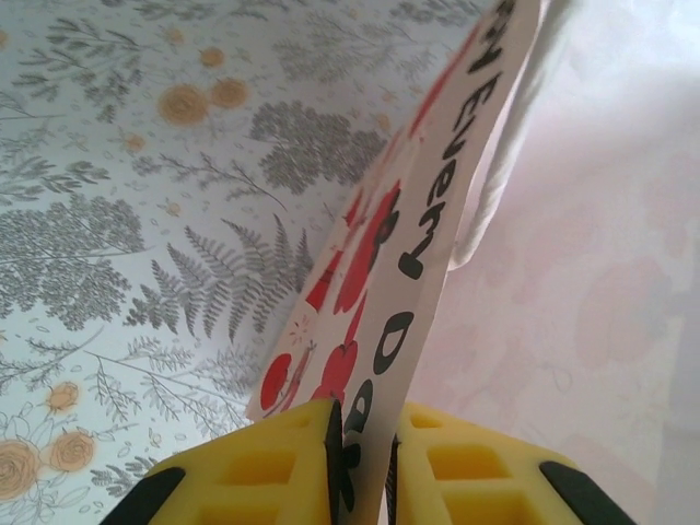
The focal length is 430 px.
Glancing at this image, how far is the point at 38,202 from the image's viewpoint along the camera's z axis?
0.334m

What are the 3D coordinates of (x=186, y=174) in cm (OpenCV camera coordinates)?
(-14.2, -7.5, 36.0)

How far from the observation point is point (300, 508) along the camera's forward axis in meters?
0.054

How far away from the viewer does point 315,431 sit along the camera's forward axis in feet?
0.245

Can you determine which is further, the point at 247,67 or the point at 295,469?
the point at 247,67

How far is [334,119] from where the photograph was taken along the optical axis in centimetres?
39.7

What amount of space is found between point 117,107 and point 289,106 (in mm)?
146

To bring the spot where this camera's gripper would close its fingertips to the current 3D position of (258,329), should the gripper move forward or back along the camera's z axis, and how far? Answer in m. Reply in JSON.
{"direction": "forward", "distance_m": 0.252}

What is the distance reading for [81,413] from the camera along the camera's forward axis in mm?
310

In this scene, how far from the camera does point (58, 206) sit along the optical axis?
1.102ft

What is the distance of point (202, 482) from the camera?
0.197 ft

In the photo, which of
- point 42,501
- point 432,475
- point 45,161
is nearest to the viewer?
point 432,475

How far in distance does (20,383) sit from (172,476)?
33.2cm

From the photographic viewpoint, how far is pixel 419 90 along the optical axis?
1.379 feet

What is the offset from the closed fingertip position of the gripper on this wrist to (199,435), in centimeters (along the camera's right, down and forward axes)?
(-11.9, 9.7, 22.8)

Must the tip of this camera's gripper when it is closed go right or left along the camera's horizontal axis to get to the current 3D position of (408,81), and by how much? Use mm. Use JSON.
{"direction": "right", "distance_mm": 52}

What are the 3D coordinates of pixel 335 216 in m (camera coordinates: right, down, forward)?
(-0.016, -0.042, 0.378)

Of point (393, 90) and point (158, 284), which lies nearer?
point (158, 284)

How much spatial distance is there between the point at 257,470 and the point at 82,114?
0.388 meters

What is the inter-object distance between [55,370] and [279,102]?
0.933 ft

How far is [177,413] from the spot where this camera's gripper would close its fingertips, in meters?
0.278

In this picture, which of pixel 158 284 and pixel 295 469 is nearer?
pixel 295 469

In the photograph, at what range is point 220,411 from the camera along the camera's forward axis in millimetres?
328

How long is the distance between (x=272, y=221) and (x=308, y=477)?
0.318 meters

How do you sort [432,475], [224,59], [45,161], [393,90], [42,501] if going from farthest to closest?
[393,90], [224,59], [45,161], [42,501], [432,475]

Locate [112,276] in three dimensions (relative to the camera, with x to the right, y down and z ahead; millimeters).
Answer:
(-190, 10, 333)

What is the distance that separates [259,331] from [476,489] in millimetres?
303
